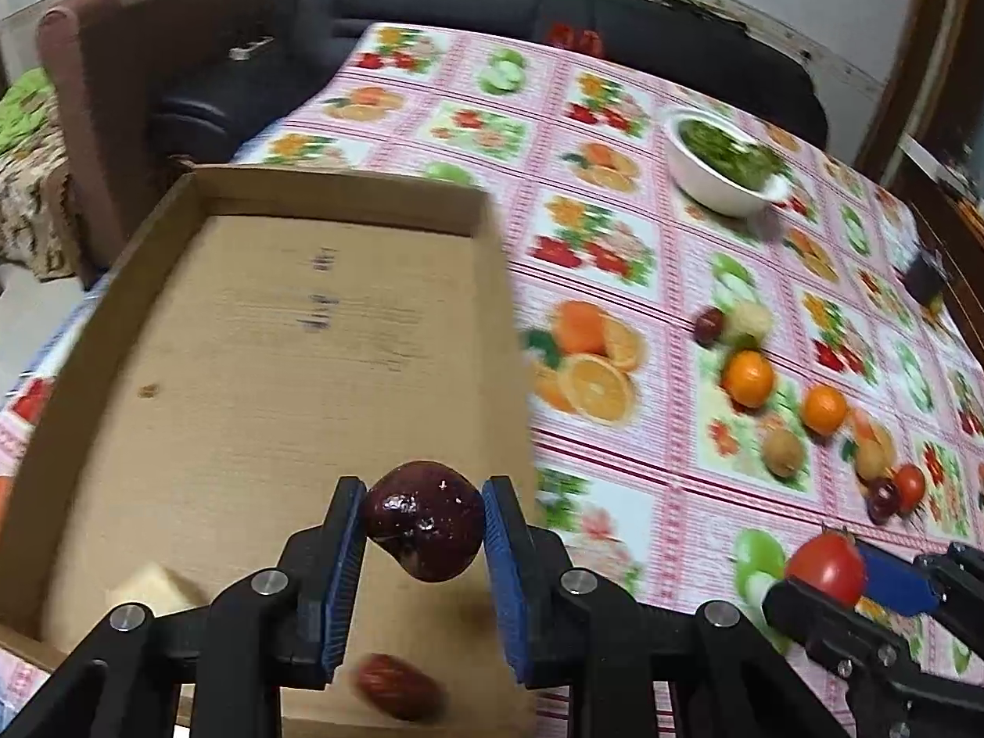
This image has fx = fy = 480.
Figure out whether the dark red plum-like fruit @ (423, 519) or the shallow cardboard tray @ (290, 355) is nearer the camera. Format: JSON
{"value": "dark red plum-like fruit"}
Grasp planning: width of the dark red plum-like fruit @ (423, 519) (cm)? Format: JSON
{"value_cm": 3.0}
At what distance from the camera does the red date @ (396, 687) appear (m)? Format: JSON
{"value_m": 0.140}
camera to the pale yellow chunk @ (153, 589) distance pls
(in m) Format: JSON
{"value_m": 0.136}
